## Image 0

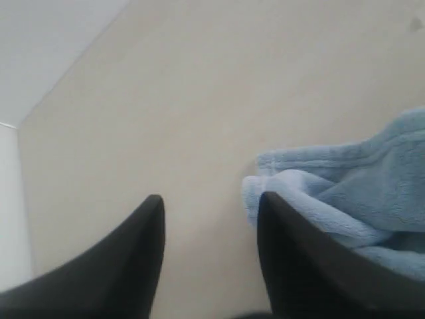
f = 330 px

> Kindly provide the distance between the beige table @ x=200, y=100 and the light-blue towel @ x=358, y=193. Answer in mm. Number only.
244
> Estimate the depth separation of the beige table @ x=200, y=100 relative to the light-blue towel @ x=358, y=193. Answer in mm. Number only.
181
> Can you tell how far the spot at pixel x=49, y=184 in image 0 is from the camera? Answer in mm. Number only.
603
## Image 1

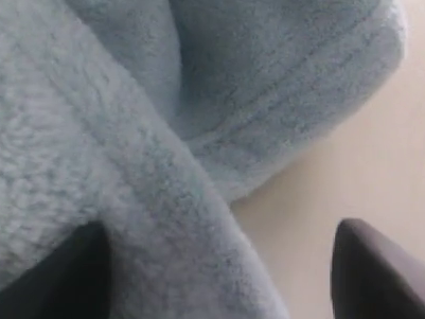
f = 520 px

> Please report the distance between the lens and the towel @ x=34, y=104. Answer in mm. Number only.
108
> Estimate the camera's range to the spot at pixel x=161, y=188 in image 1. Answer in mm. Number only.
114
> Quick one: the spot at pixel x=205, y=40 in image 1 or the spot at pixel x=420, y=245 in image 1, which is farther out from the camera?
spot at pixel x=420, y=245 in image 1
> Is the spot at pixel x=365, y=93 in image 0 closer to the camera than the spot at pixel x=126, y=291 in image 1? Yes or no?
no
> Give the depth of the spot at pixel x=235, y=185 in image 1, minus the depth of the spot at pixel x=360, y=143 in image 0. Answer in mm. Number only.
-145
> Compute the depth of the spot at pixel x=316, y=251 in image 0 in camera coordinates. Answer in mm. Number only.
77
